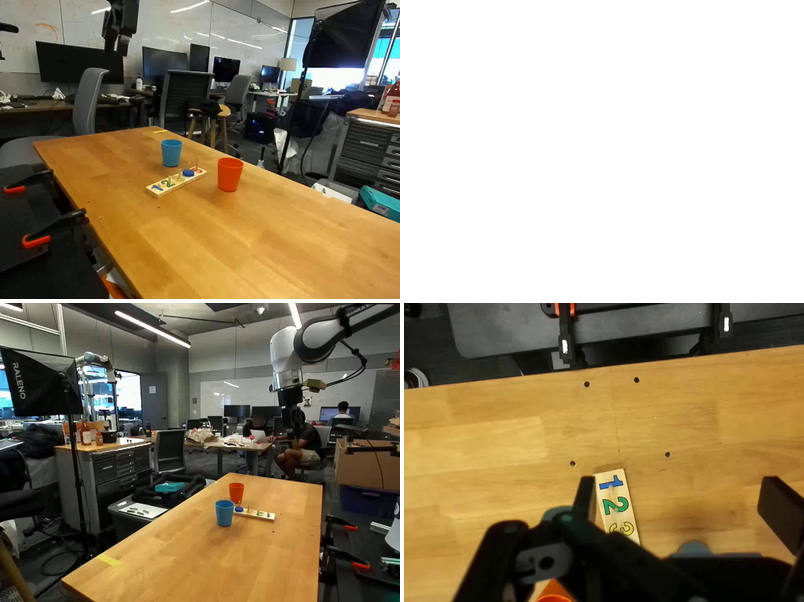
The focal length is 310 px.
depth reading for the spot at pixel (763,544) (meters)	0.501
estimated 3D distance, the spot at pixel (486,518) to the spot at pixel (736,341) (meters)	1.187
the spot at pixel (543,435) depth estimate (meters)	0.516
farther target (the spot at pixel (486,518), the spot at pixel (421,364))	spot at pixel (421,364)
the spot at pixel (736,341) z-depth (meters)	1.247
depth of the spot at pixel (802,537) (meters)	0.120
